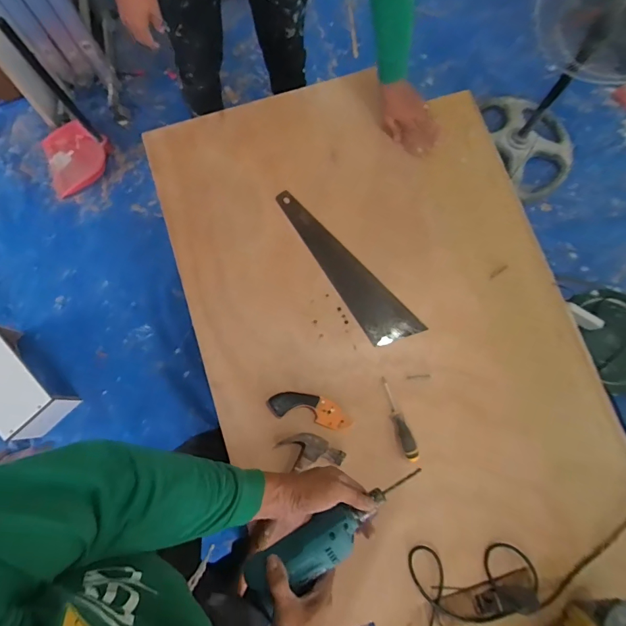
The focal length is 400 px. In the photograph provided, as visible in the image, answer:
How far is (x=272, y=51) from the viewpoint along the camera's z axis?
1.184 m

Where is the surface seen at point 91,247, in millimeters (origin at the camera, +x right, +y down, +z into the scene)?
(-872, -259, 1587)

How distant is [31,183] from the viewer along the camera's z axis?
1635mm

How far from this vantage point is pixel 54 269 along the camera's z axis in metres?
1.544

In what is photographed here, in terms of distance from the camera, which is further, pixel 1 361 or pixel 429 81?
pixel 429 81

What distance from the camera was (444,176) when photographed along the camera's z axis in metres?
0.926

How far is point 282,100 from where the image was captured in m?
0.974

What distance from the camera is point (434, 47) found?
1756 mm

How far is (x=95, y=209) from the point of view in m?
1.630

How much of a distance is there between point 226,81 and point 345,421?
1.633 meters

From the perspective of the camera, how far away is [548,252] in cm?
142.8

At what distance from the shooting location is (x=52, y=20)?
138.5cm

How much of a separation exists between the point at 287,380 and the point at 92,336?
103.5cm

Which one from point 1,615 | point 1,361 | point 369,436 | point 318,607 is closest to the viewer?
point 1,615

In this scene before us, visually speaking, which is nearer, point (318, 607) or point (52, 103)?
point (318, 607)

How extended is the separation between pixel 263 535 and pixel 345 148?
0.853 meters

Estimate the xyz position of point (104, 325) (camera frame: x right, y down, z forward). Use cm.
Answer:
(-78.9, 4.7, 152.5)

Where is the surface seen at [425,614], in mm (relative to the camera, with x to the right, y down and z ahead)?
(213, 569, 760)

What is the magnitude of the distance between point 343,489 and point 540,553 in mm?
576

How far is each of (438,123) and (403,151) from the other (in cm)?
11.0

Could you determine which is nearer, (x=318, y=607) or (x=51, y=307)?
(x=318, y=607)

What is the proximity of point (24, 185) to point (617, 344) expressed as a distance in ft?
7.114

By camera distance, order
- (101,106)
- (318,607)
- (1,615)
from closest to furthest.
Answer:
(1,615) < (318,607) < (101,106)
